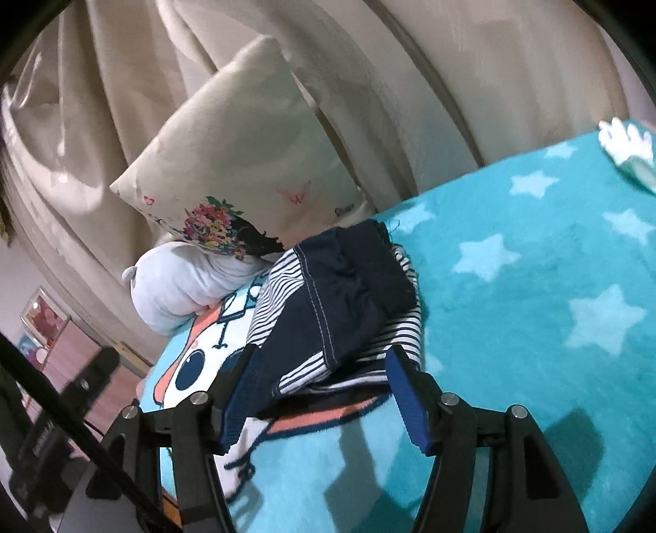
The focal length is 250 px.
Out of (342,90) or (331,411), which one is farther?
(342,90)

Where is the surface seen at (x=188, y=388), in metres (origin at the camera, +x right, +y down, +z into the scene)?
(-0.218, 0.171, 0.336)

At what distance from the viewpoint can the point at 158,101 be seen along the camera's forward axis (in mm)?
313

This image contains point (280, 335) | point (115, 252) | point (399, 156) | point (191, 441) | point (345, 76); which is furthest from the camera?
point (115, 252)

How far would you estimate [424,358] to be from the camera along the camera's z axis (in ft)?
0.514

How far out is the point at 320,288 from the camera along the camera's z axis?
0.200 metres

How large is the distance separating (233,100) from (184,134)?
73 mm

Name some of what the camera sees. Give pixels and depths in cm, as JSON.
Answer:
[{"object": "pants", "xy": [340, 308], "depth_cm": 17.8}]

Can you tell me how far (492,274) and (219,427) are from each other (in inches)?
7.60

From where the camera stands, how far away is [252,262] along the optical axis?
416 millimetres

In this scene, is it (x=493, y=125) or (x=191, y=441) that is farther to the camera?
(x=493, y=125)

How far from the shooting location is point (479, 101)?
200mm

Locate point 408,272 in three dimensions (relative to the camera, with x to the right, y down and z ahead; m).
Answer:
(0.066, -0.007, 0.189)

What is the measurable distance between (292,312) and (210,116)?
0.217m

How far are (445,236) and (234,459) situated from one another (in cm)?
29.4

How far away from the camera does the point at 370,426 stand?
143 millimetres

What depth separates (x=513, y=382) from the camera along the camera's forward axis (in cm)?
10.4

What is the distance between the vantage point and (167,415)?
2.56 inches
